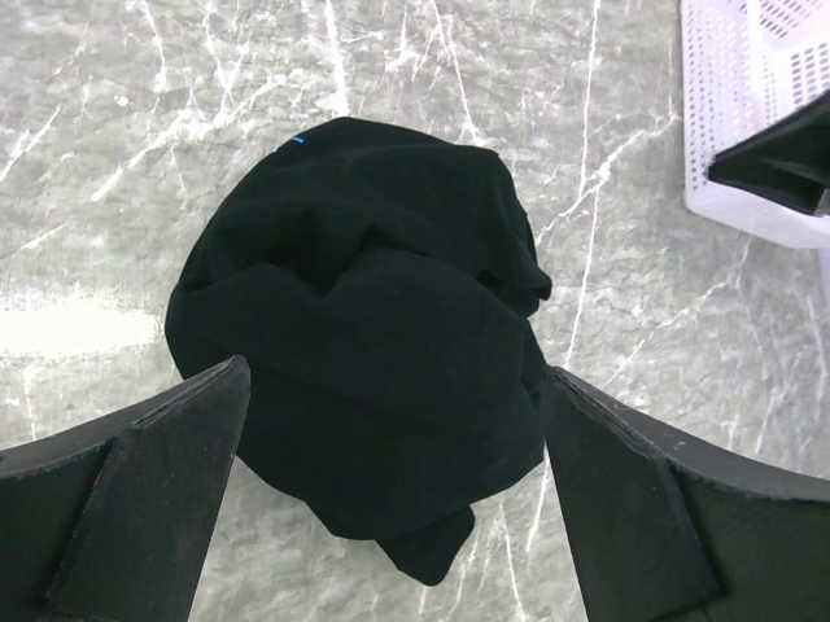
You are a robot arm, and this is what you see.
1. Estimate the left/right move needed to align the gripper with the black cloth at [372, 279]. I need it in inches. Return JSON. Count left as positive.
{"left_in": 0.6}
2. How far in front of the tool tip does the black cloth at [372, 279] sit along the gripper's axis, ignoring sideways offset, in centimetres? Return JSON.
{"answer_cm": 9.2}
